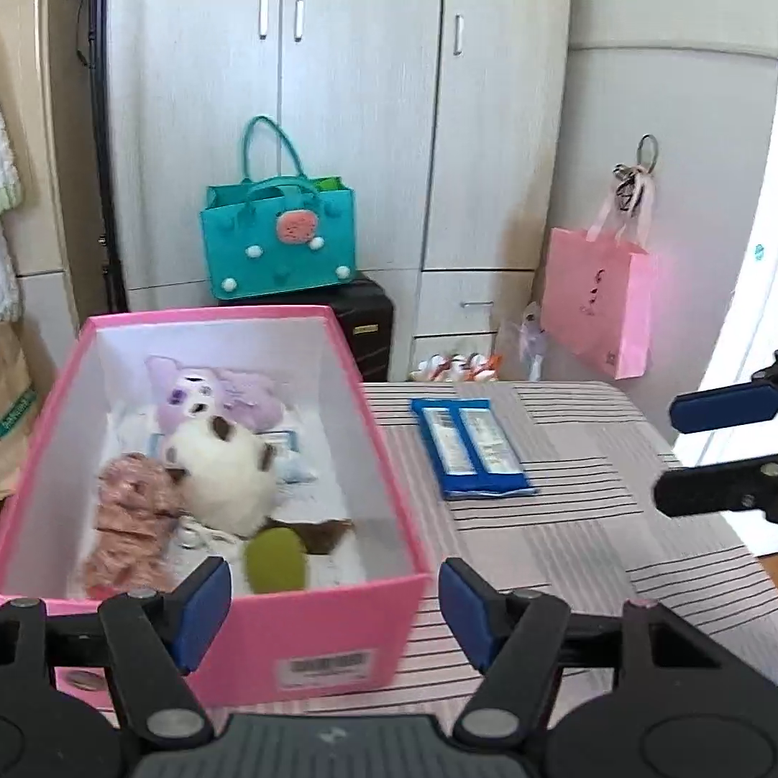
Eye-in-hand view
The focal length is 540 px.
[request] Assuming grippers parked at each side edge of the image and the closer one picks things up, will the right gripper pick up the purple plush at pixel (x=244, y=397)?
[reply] no
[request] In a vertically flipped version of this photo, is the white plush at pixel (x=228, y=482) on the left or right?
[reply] left
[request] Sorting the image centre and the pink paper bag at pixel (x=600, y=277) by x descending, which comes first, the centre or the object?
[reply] the object
